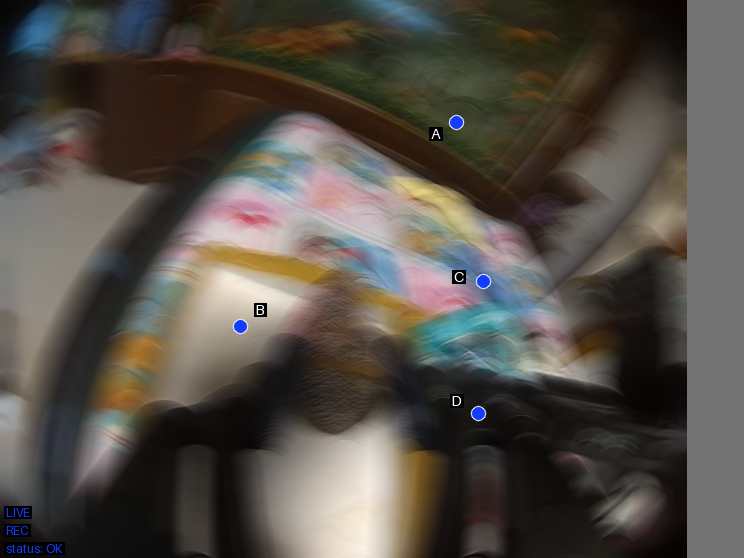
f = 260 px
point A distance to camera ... 112 cm
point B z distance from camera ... 20 cm
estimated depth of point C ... 38 cm
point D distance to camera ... 7 cm
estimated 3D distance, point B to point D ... 18 cm
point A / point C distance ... 118 cm
